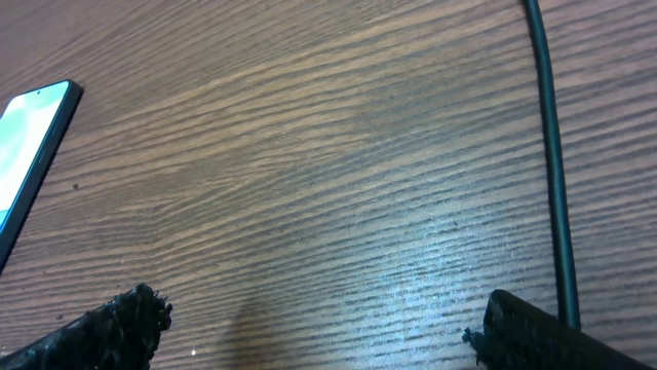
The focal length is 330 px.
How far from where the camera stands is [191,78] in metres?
0.203

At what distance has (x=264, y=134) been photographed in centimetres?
16.1

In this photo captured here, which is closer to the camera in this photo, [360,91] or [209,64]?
[360,91]

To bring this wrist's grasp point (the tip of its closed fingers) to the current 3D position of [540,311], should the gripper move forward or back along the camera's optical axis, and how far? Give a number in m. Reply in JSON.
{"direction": "back", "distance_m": 0.018}

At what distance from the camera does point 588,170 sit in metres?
0.104

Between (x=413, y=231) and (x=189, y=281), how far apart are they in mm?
96

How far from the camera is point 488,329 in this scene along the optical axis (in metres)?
0.094

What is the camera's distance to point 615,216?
9.7 centimetres

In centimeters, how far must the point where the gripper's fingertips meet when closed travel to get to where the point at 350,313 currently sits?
2.2

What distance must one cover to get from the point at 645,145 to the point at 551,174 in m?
0.027

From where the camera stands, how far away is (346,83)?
156 millimetres

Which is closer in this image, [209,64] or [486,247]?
[486,247]

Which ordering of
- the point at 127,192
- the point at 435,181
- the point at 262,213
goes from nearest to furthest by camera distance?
the point at 435,181 < the point at 262,213 < the point at 127,192

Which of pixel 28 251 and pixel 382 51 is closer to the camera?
pixel 382 51

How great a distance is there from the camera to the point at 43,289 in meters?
0.173

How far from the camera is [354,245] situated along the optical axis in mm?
122

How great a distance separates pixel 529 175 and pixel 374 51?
89mm

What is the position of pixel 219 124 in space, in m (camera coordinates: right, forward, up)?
(-0.056, 0.176, 0.031)

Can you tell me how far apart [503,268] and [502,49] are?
0.288 feet

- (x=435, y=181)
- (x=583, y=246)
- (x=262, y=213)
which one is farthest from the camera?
(x=262, y=213)

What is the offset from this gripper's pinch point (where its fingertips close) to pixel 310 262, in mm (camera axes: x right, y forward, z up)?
(-6, 31, 5)

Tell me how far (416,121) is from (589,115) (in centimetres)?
5.7

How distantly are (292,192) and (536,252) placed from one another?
0.296ft

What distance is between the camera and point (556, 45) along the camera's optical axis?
126mm

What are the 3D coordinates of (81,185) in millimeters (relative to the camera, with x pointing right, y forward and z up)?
(-147, 198, -1)

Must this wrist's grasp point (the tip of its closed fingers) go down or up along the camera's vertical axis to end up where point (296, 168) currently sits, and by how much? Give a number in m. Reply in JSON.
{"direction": "up", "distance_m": 0.042}

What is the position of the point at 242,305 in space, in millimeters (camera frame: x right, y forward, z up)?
(-32, 128, -47)
